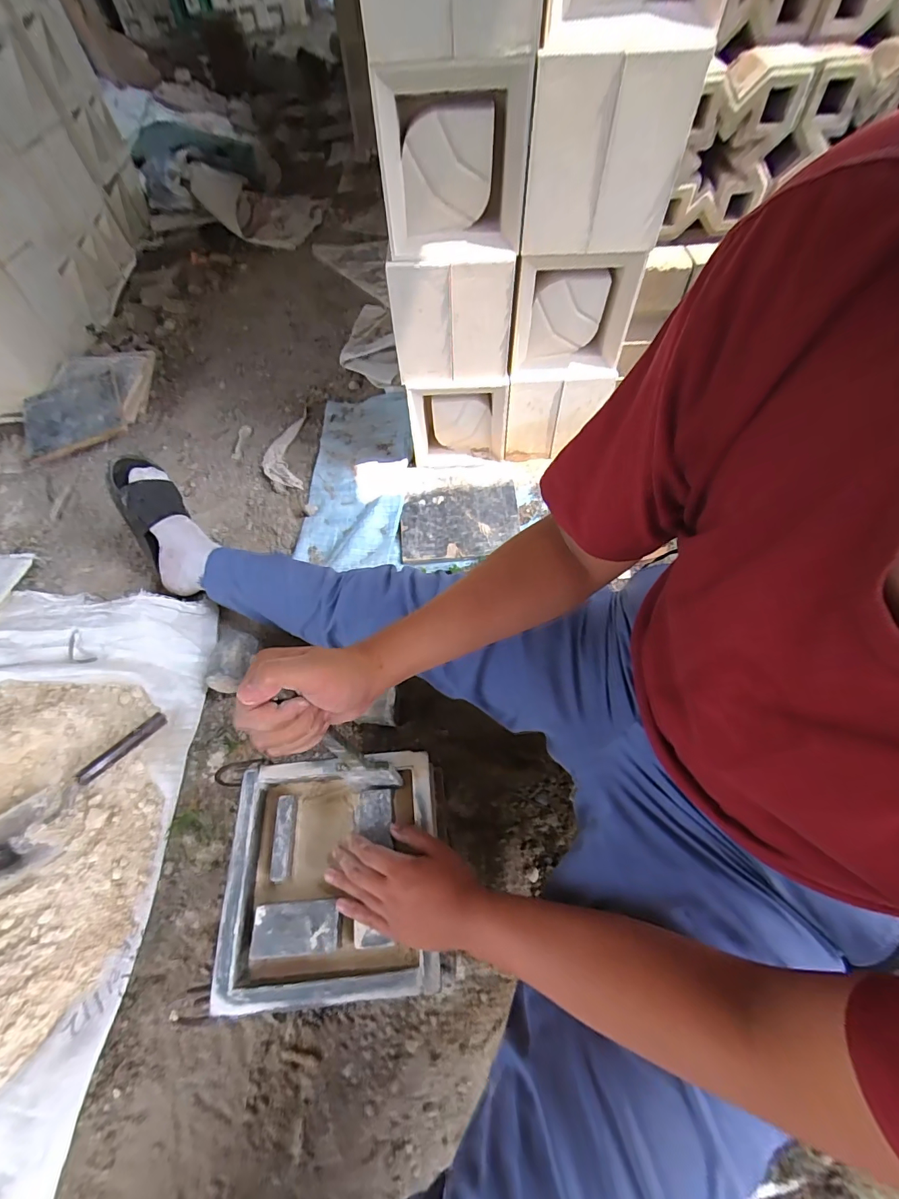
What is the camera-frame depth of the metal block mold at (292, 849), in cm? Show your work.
Edge pixels: (324, 757), (324, 1007)
True size across the line of sight ≈ 30.3 cm
Apparent size = 1007 − 757 = 250 px
Focal length ≈ 440 px
Distance from the camera = focal length × true size ÷ apparent size = 440 × 30.3 ÷ 250 = 53.3 cm
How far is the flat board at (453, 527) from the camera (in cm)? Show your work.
Edge pixels: (400, 528), (520, 519)
True size across the line of sight ≈ 25.8 cm
Apparent size = √((520 − 400)² + (528 − 519)²) = 120 px
Distance from the camera = focal length × true size ÷ apparent size = 440 × 25.8 ÷ 120 = 94.6 cm
